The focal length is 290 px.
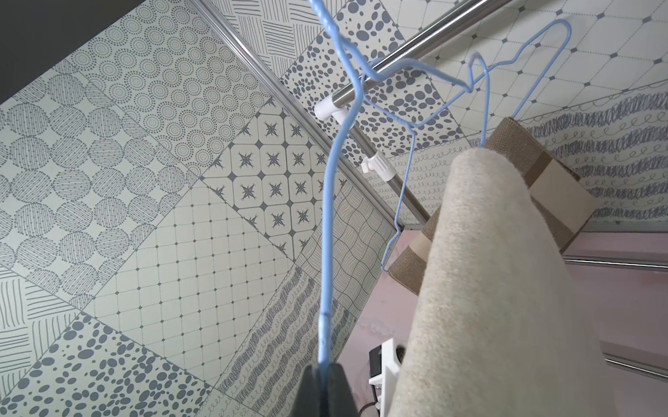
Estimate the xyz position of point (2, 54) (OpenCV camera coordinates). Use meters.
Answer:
(-0.566, -0.244, 0.471)

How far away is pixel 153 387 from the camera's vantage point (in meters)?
0.632

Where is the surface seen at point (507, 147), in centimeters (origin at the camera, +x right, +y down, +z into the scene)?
(24.8, -8.2, 43.1)

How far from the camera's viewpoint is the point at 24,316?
0.521m

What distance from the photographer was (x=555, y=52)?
0.440m

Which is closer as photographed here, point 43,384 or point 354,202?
point 43,384

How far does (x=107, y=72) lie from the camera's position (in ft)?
2.014

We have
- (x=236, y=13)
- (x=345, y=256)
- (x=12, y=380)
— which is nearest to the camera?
(x=12, y=380)

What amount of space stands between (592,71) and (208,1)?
0.805 m

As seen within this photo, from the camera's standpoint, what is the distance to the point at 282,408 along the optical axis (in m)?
0.799

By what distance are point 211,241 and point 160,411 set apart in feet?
1.243

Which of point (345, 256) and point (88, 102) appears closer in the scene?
point (88, 102)

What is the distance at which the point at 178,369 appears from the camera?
2.166ft

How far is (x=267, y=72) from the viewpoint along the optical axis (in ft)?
2.627

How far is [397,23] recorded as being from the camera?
0.528 meters

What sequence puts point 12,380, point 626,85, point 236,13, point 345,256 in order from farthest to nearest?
1. point 345,256
2. point 236,13
3. point 12,380
4. point 626,85

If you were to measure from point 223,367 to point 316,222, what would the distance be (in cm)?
44.5

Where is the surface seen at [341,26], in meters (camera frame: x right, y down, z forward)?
(0.013, -0.339, 0.590)

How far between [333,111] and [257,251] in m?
0.461

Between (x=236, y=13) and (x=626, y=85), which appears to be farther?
(x=236, y=13)

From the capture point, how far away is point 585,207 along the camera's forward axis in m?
0.488

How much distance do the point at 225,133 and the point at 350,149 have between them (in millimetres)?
361

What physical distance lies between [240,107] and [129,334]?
0.579 m
